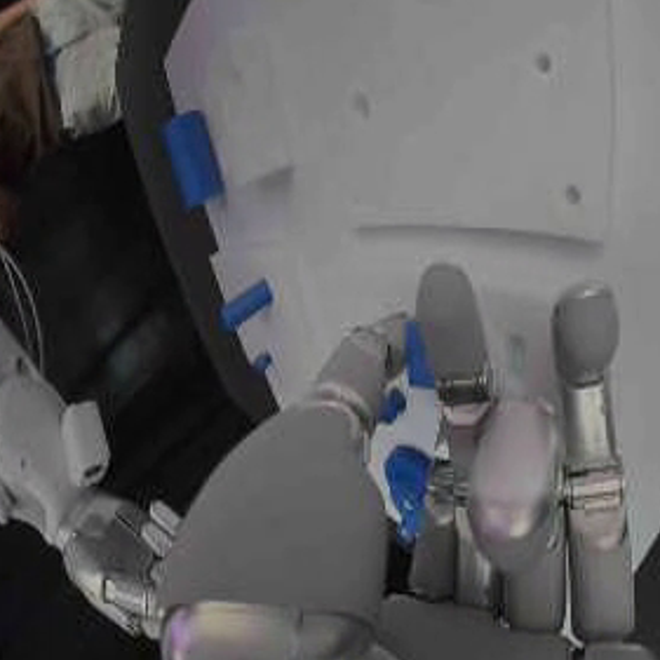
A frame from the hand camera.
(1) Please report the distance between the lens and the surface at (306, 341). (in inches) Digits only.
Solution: 9.3
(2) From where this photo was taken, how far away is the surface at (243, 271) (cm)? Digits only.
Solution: 27.6
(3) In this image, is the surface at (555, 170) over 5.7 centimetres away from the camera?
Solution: yes
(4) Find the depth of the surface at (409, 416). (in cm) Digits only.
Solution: 18.9
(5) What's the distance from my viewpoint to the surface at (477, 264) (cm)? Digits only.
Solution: 11.0
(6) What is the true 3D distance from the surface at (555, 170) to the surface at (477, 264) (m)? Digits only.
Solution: 0.041
